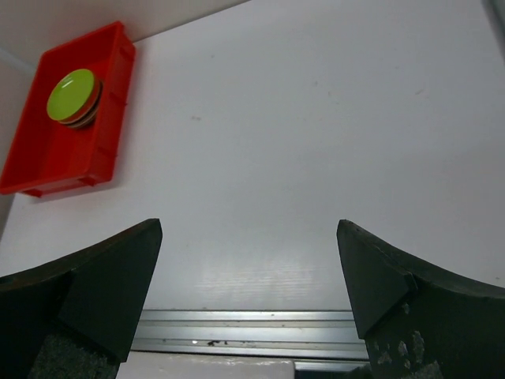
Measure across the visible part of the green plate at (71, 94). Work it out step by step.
Actual span ≈ 15.4 cm
Edge pixels: (48, 116), (91, 73)
Span in pixels = √((91 − 48)² + (116 − 73)²) = 61 px
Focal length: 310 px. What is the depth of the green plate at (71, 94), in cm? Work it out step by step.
Distance from the camera = focal length × actual span / span in pixels = 310 × 15.4 / 61 = 78.3 cm
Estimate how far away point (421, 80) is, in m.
0.511
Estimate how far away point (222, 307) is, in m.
0.498
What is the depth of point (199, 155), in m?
0.625
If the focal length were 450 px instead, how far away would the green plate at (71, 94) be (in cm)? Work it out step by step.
Distance from the camera = focal length × actual span / span in pixels = 450 × 15.4 / 61 = 113.6 cm
